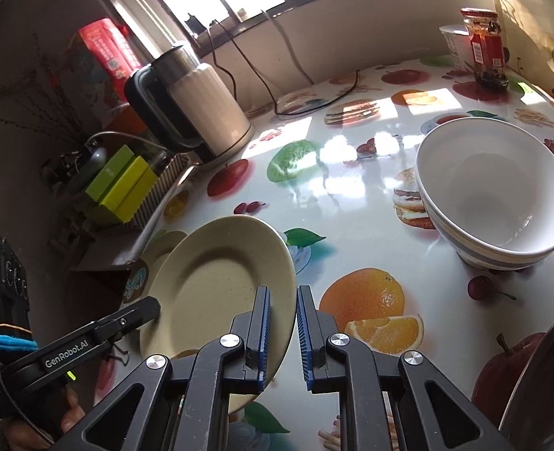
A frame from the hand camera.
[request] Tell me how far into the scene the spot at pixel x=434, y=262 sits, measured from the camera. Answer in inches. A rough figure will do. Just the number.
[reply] 6
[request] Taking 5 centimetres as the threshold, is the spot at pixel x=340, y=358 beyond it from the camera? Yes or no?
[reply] Yes
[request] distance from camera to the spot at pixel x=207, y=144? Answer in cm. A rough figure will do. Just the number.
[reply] 40
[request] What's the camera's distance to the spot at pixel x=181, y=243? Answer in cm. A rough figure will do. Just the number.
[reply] 19
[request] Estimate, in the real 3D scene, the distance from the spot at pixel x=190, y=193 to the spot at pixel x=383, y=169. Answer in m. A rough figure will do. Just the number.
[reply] 0.33
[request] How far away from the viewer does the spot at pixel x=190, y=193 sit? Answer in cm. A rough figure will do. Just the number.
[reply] 42
